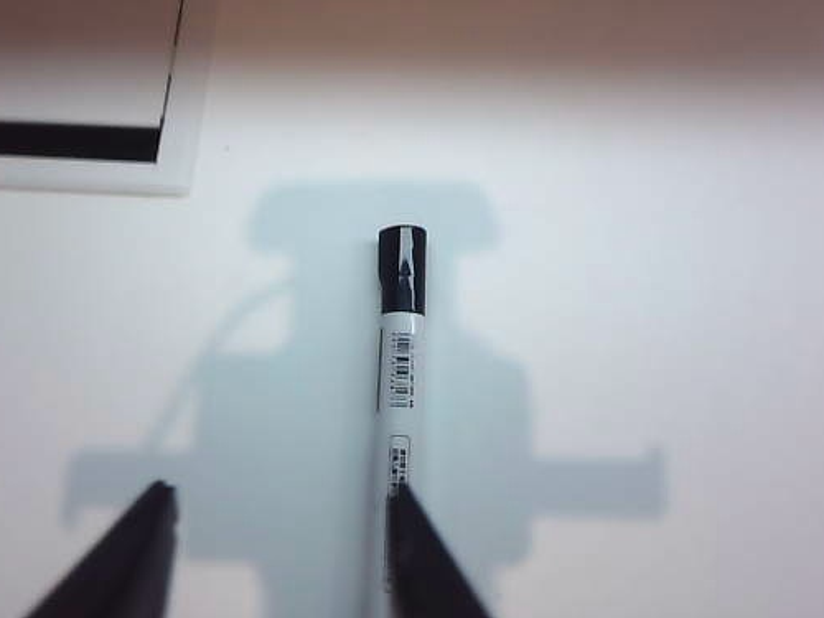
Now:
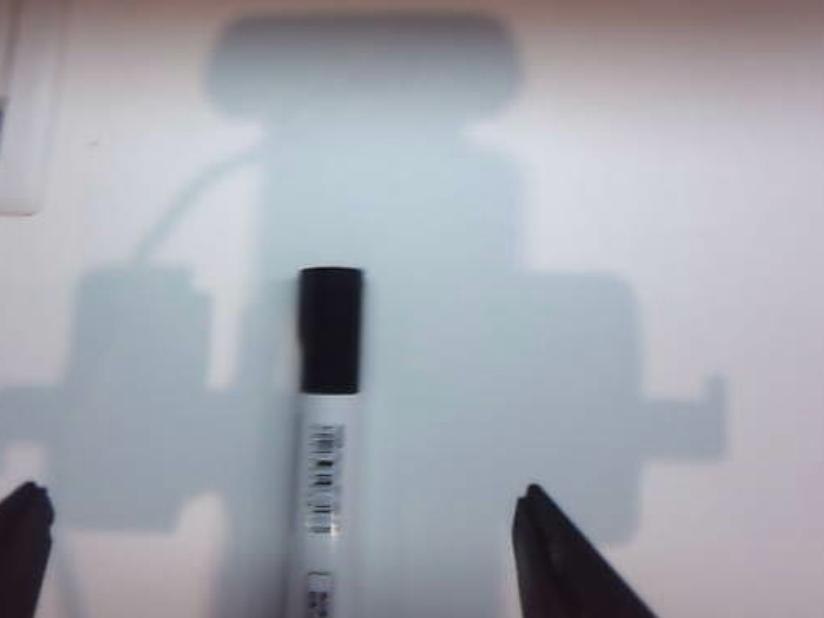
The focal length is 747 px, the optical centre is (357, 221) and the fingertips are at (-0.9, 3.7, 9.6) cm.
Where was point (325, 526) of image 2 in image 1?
[403, 402]
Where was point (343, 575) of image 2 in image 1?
[416, 446]
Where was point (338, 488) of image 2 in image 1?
[412, 376]
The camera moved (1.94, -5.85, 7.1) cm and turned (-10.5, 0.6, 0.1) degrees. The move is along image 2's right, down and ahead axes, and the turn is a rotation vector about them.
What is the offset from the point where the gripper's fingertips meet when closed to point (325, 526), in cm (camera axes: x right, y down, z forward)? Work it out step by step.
Match in image 1: (403, 402)
Lens distortion: small
Without the rotation = (403, 402) rotated by (10.5, -0.6, -0.1) degrees = (394, 262)
Parallax in y = 262 - 526 = -264 px
Pixels from centre = 262 - 221 = 41 px
Depth = (focal length × move down - pixels from centre × move ahead) / parallax = (747 × (-5.85) - 41 × 7.1) / (-264) = (-4369.95 - 291.1) / (-264) = -4661.05 / (-264) = 17.7 cm
Right of the camera = (x - centre x) × depth / focal length = (325 - 357) × 17.7 / 747 = -0.8 cm
Down from the camera = (y - centre y) × depth / focal length = (526 - 221) × 17.7 / 747 = 7.2 cm
From the fingertips = (right, down, depth) - fingertips = (-0.8, 7.2, 17.7) - (-0.9, 3.7, 9.6) = (0.1, 3.5, 8.1) cm
Between the fingers? no
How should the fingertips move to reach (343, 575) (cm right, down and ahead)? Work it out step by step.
Match in image 1: (416, 446)
Lens distortion: small
Without the rotation = (416, 446) rotated by (10.5, -0.6, -0.1) degrees = (406, 303)
Parallax in y = 303 - 575 = -272 px
Pixels from centre = 303 - 221 = 82 px
Depth = (focal length × move down - pixels from centre × move ahead) / parallax = (747 × (-5.85) - 82 × 7.1) / (-272) = (-4369.95 - 582.2) / (-272) = -4952.15 / (-272) = 18.2 cm
Right of the camera = (x - centre x) × depth / focal length = (343 - 357) × 18.2 / 747 = -0.3 cm
Down from the camera = (y - centre y) × depth / focal length = (575 - 221) × 18.2 / 747 = 8.6 cm
From the fingertips = (right, down, depth) - fingertips = (-0.3, 8.6, 18.2) - (-0.9, 3.7, 9.6) = (0.6, 4.9, 8.6) cm
Between the fingers? no
